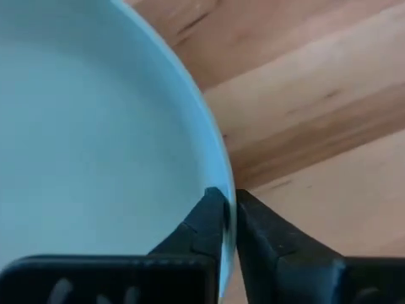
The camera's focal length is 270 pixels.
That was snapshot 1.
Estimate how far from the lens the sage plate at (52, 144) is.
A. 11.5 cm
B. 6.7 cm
A.
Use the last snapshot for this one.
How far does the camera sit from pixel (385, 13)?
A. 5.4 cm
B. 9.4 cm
B.
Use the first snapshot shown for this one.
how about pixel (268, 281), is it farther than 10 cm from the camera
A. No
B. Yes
A.
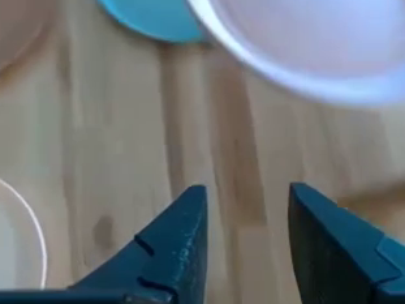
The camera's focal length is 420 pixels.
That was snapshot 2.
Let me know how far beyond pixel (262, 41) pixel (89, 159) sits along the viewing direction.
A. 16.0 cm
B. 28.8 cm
A.
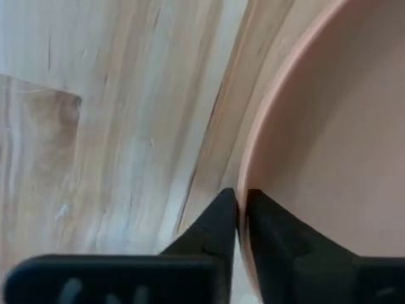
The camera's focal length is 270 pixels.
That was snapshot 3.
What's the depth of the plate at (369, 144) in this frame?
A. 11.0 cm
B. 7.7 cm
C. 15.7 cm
A.
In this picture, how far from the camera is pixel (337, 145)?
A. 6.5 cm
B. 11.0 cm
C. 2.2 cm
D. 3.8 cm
B.
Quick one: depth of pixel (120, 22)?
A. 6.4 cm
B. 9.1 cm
B.
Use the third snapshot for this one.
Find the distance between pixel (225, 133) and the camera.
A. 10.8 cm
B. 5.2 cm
A.
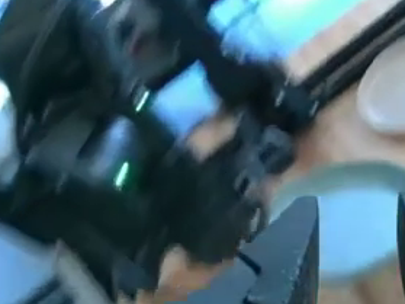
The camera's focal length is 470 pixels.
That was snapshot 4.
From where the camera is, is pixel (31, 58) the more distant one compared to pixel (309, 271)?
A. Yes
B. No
A.
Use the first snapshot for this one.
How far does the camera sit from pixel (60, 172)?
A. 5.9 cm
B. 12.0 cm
B.
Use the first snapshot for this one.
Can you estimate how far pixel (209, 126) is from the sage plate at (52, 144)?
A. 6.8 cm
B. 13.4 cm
A.
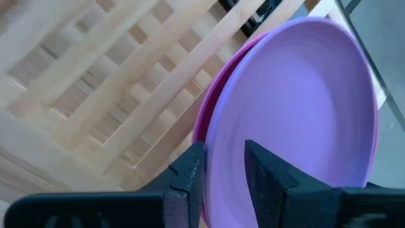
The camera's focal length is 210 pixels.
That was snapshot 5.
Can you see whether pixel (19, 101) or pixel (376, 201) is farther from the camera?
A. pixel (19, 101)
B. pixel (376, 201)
A.
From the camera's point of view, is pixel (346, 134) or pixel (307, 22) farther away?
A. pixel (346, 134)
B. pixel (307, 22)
A.
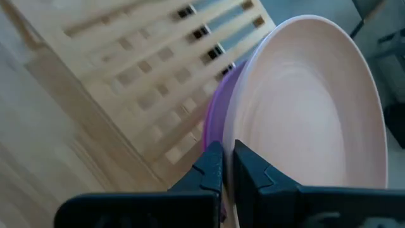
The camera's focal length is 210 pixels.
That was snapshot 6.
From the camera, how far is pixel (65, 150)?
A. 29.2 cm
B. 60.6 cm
A.
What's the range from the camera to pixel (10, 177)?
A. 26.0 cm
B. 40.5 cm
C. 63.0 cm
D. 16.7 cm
A.
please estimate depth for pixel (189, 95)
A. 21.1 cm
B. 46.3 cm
A.
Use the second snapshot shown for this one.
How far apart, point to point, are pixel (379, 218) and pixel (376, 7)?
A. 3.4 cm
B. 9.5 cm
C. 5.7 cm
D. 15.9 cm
D.
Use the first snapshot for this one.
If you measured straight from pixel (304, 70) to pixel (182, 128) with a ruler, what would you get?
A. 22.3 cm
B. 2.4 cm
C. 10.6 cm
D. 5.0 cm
D.
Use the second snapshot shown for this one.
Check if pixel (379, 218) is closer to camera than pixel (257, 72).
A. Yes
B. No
B.
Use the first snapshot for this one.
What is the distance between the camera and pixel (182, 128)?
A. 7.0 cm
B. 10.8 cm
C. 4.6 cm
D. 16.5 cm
B.
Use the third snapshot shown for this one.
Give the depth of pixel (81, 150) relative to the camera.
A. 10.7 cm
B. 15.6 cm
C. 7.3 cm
A.
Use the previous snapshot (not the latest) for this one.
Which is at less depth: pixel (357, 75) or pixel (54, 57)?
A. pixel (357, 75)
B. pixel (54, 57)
A.
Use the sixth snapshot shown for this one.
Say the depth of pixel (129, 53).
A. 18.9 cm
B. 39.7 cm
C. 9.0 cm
A.
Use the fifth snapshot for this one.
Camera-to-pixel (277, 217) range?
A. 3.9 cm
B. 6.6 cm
B.
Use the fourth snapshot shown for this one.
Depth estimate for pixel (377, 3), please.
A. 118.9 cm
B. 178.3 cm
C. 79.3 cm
C.
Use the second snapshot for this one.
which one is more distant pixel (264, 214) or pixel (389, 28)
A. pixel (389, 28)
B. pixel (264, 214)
B.
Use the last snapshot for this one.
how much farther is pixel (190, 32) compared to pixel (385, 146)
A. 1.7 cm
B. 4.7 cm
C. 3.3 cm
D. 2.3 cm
B.
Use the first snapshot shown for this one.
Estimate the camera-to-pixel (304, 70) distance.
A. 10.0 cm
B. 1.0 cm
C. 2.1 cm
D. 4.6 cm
A.
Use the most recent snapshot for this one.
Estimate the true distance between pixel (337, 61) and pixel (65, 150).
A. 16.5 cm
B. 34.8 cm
B.
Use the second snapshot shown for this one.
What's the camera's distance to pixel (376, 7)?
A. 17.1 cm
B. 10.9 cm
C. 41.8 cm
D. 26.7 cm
D.
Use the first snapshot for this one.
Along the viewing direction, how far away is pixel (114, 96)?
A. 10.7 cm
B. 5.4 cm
A.
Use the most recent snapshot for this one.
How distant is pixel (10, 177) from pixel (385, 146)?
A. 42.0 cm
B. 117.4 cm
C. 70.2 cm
A.
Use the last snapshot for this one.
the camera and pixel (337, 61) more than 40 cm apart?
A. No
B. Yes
A.
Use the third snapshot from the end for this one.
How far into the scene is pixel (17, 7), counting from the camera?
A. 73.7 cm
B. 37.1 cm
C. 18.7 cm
B.
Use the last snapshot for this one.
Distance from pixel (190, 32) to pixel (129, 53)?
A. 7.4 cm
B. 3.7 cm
A.
